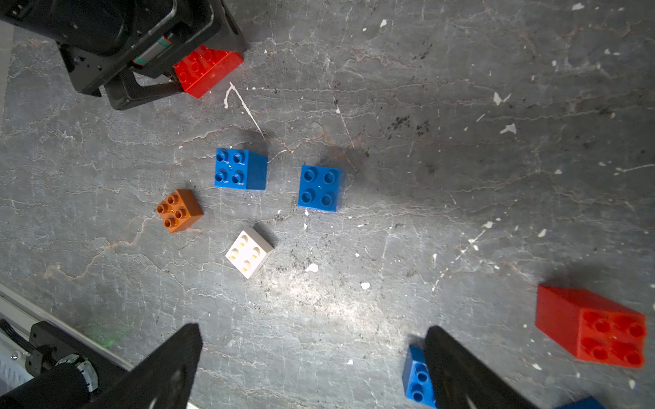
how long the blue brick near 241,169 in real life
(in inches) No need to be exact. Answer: I'd say 2 in.
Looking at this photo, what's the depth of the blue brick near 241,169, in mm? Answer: Around 196 mm.
